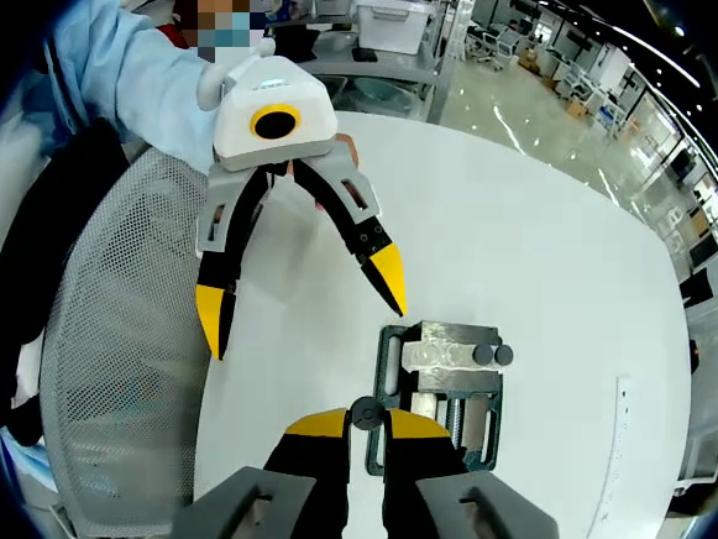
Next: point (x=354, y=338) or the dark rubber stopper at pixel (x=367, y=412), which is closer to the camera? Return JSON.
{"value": "dark rubber stopper at pixel (x=367, y=412)"}

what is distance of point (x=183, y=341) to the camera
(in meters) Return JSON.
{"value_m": 0.24}

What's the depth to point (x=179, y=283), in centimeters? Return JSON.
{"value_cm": 24}

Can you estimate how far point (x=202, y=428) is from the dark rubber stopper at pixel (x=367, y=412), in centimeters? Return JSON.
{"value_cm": 21}

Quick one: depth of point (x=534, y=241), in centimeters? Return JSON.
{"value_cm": 32}

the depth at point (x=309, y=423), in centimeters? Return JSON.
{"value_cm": 8}

